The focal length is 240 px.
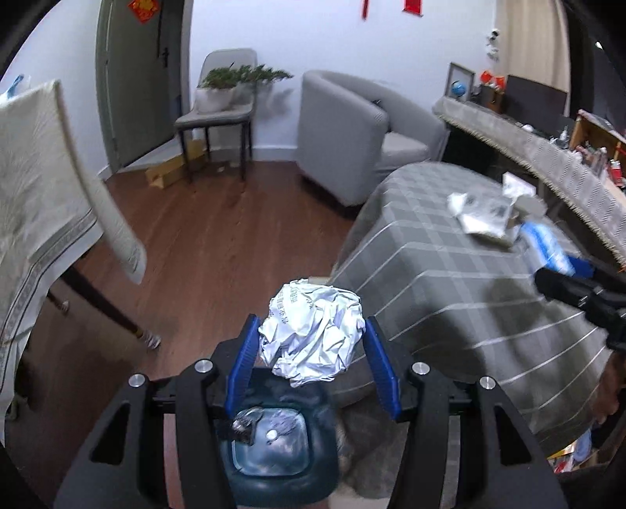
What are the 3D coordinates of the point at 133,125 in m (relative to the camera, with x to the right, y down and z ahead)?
(-1.610, -1.208, 1.465)

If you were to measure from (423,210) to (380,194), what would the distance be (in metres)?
0.077

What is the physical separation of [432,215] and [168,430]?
0.721 meters

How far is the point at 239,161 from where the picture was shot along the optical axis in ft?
5.086

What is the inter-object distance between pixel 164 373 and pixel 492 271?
0.751 metres

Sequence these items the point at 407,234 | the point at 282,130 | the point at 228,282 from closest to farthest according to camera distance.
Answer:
the point at 407,234 < the point at 228,282 < the point at 282,130

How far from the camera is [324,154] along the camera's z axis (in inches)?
40.14

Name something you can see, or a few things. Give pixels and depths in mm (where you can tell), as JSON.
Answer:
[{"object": "potted plant", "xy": [223, 94], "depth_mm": 964}, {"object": "dark teal bin", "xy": [274, 443], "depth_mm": 442}, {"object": "pale cloth", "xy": [43, 176]}]

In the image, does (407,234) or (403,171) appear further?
(403,171)

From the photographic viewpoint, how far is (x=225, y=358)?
0.268 feet

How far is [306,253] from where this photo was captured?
936 mm

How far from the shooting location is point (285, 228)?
104.0 cm

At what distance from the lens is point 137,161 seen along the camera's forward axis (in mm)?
1625

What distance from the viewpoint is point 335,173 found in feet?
3.320

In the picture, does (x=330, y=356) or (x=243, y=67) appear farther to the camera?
(x=243, y=67)

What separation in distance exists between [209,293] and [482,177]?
84.9 centimetres

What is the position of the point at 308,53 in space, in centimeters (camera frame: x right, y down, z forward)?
(-2.0, -126.8, 108.1)

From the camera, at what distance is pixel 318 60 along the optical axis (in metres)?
1.116
